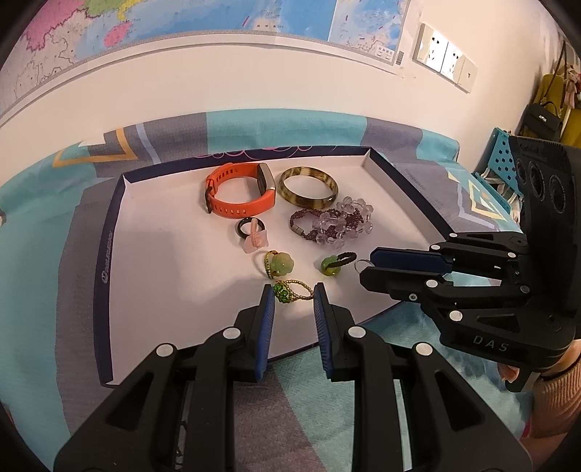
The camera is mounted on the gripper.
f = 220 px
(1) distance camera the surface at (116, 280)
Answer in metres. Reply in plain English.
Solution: The distance between the lens and the surface at (116, 280) is 0.117 metres.
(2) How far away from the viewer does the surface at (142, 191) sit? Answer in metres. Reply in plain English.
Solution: Looking through the camera, the surface at (142, 191) is about 0.180 metres away.
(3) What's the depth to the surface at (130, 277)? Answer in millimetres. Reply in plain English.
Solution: From the viewpoint of this photo, the surface at (130, 277) is 131 millimetres away.
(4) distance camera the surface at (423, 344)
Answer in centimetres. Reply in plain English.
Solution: The surface at (423, 344) sits 6.5 centimetres from the camera.
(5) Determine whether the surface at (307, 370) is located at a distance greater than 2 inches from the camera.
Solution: yes
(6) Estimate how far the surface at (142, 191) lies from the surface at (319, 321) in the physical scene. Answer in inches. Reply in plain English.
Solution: As the crow flies, the surface at (319, 321) to the surface at (142, 191) is 7.8 inches.
